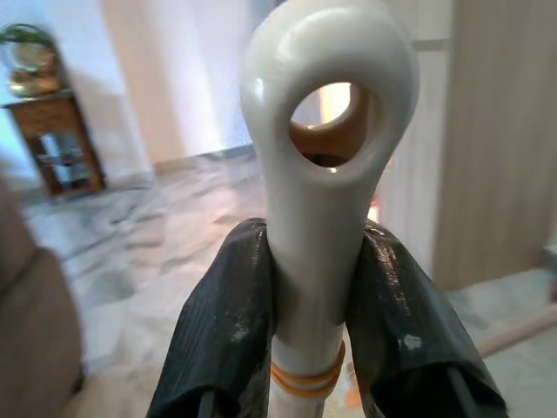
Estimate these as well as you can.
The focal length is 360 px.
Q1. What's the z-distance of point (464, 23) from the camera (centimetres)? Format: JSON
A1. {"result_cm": 81.2}

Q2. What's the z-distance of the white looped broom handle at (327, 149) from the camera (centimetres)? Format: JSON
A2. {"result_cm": 6.7}

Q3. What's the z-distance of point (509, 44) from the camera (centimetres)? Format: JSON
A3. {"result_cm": 84.7}

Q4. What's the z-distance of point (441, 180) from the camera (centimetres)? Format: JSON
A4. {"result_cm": 97.9}

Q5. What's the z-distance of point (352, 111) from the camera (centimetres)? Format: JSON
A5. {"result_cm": 6.5}

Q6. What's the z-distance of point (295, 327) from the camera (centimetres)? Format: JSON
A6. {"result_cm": 8.6}

